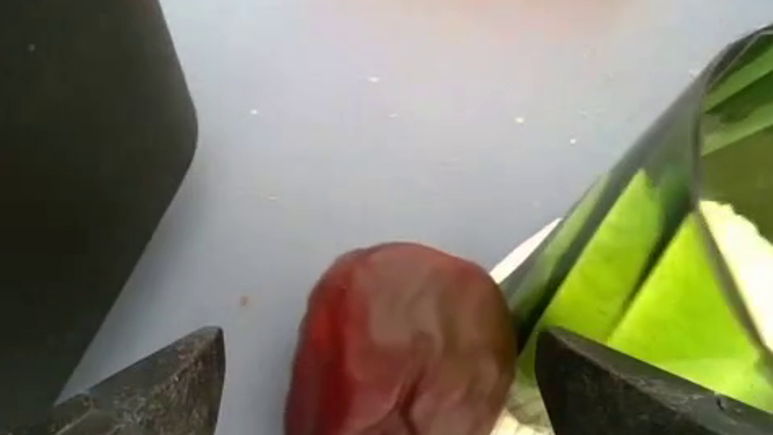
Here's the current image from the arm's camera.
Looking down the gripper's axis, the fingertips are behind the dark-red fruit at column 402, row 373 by 0.012 m.
